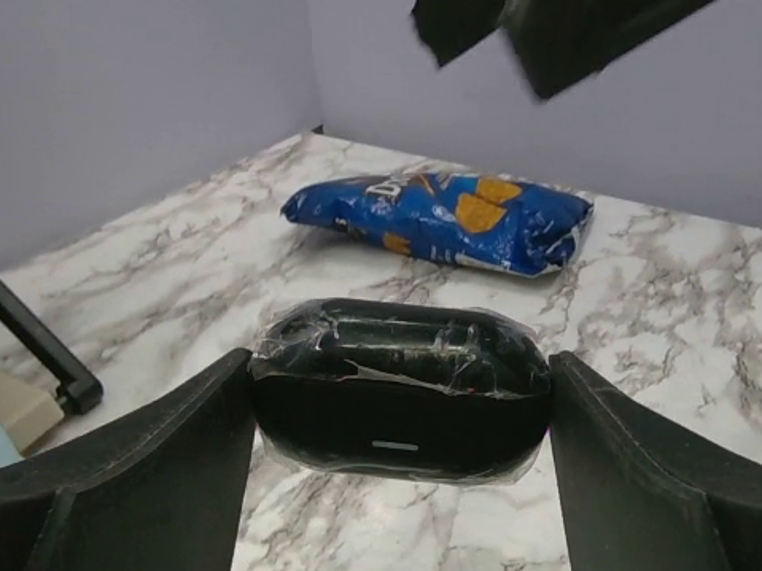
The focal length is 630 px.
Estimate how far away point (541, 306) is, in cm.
55.0
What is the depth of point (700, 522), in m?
0.066
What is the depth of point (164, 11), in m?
0.707
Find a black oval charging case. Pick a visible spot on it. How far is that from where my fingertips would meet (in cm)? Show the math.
Where the fingertips would meet: pixel (403, 369), depth ≈ 14.9 cm
Black oval charging case: pixel (371, 387), depth ≈ 12.8 cm
Forward = object depth - fingertip depth = 12.8 - 14.9 = -2.1 cm
Right of the fingertips ≈ -0.6 cm
Down from the fingertips ≈ 0.1 cm
Straight-line distance = √(forward² + right² + down²) = √((-2.1)² + (-0.6)² + 0.1²) = 2.2 cm
